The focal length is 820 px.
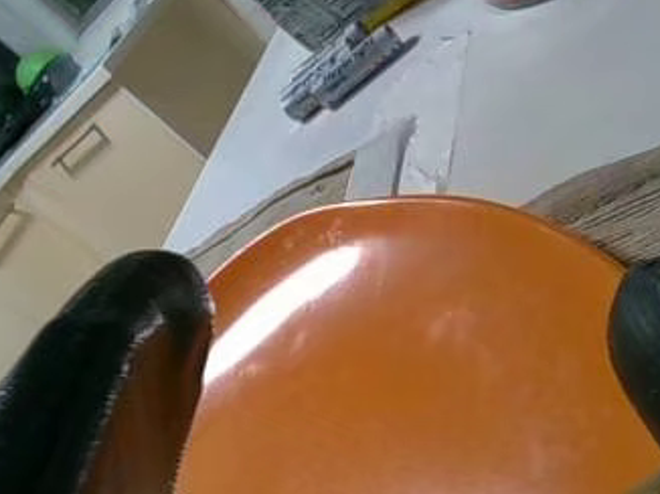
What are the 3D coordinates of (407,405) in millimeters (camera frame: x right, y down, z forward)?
(17, 35, 181)

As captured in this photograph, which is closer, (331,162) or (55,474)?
(55,474)

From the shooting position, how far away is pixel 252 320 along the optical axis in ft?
0.831

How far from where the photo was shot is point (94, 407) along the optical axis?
2.60 inches

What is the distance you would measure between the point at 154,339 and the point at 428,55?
239 millimetres

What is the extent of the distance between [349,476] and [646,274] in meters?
0.104

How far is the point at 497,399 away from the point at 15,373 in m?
0.110

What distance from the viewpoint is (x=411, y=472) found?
167 mm

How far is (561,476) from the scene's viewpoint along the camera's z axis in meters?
0.138

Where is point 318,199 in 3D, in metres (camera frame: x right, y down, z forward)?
(-0.004, -0.017, 0.293)

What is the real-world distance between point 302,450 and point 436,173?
8.8 centimetres

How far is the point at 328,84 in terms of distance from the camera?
13.58 inches

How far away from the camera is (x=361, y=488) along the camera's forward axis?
175 millimetres

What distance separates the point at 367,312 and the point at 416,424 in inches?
1.73

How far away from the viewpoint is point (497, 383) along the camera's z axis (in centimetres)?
16.3

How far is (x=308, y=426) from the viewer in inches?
8.05

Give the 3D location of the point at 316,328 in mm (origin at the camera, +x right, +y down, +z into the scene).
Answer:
(-4, 23, 228)

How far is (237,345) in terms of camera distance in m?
0.252

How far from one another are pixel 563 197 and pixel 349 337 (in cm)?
7.1
